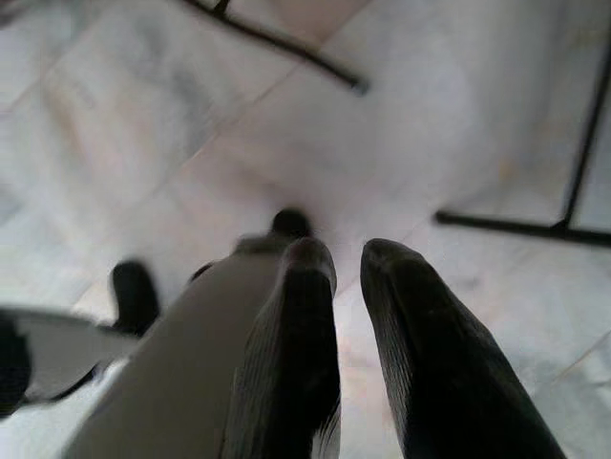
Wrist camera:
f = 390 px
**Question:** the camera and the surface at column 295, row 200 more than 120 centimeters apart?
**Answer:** No

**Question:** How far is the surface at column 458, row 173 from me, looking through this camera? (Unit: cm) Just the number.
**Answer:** 62.0

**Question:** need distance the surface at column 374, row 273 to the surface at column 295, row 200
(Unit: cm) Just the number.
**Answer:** 55.3

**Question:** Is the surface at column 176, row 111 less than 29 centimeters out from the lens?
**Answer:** No

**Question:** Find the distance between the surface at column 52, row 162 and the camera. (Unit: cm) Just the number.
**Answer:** 65.9

